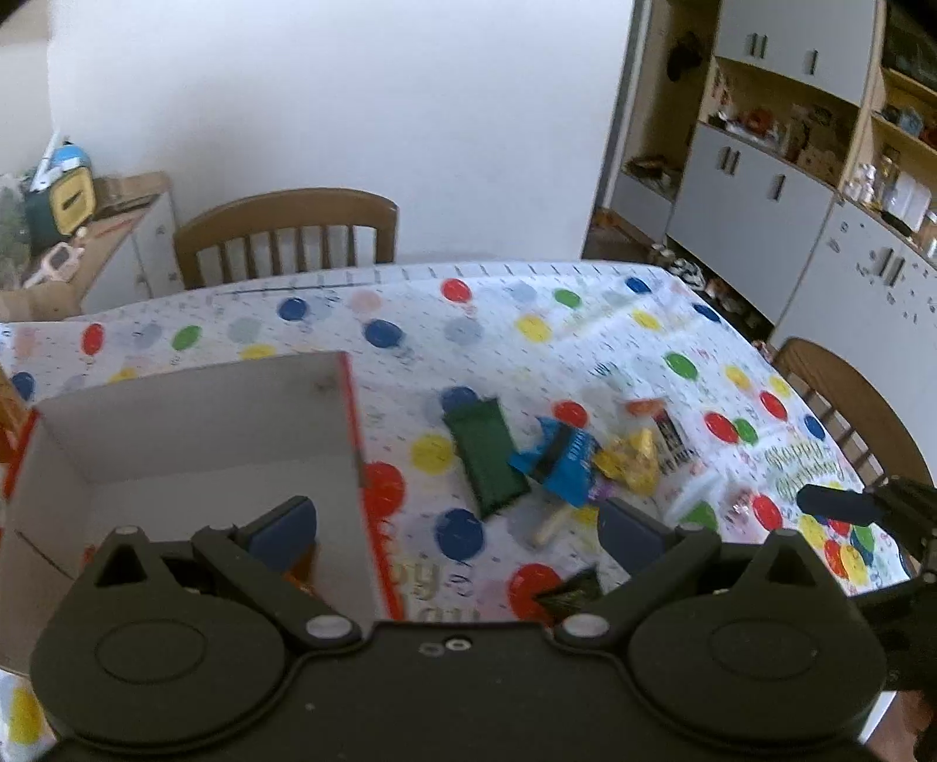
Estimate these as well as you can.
est. length of the green packet at (486,458):
87 mm
depth to the blue packet at (563,463):
330 mm
distance from the dark packet at (571,592) to the yellow packet at (630,463):
127 mm
the yellow packet at (630,463) depth estimate:
339 mm
nearer the camera, the wooden chair or the cardboard box:
The cardboard box
